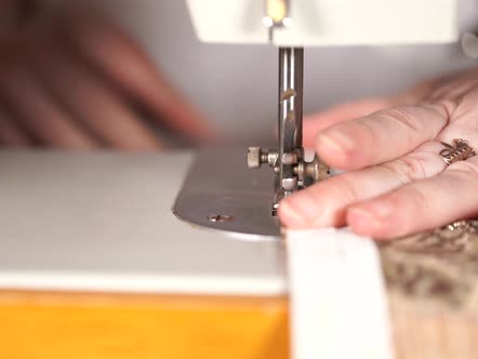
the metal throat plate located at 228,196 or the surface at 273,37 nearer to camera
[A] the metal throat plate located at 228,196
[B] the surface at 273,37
[B]
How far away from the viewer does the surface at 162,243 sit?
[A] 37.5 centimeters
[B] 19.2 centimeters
[A]
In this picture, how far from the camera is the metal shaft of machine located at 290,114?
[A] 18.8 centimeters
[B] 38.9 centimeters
[B]
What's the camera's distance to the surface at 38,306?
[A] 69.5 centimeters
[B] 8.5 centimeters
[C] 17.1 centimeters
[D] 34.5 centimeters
[D]
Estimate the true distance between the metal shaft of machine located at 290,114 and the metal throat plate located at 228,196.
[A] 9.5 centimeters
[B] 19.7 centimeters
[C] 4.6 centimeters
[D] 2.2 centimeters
[C]
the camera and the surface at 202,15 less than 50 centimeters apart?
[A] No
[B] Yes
[B]
